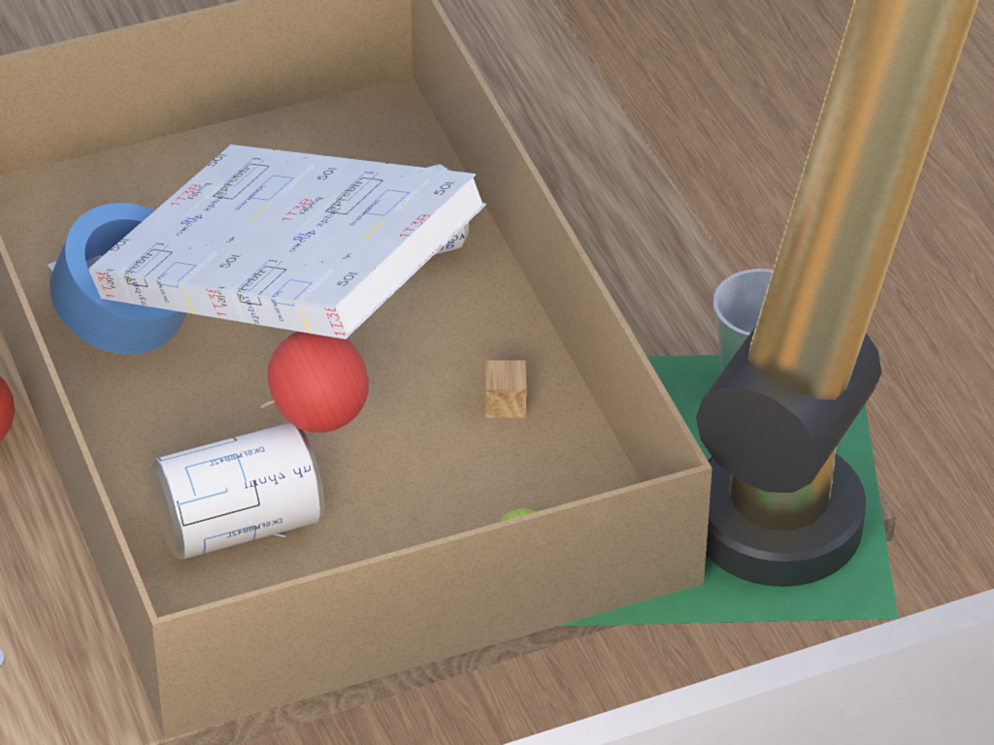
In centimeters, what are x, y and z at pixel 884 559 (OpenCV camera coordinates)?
(27.8, 13.4, 241.5)

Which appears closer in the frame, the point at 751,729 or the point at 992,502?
the point at 751,729

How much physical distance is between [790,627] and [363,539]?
1.238 m

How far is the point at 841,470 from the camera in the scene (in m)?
2.429

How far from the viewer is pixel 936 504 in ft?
12.161

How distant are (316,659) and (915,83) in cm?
58.1

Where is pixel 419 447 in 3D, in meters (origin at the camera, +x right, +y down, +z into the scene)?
(-0.057, 0.056, 2.487)

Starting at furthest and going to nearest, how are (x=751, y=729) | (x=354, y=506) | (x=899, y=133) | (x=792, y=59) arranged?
1. (x=792, y=59)
2. (x=354, y=506)
3. (x=899, y=133)
4. (x=751, y=729)

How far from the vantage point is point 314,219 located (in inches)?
95.93

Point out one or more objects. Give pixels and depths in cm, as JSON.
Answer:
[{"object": "block", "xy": [505, 389], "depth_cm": 248.8}]

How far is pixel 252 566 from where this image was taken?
7.887 feet

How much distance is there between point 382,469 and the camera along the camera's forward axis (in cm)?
247.2

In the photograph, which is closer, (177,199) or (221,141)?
(177,199)

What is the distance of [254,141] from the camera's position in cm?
272.8

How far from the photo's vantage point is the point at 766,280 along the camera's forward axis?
2.522 m

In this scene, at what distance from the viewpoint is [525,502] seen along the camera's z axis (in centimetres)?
244.8

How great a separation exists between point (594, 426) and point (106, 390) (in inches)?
14.46

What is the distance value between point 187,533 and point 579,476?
299 mm
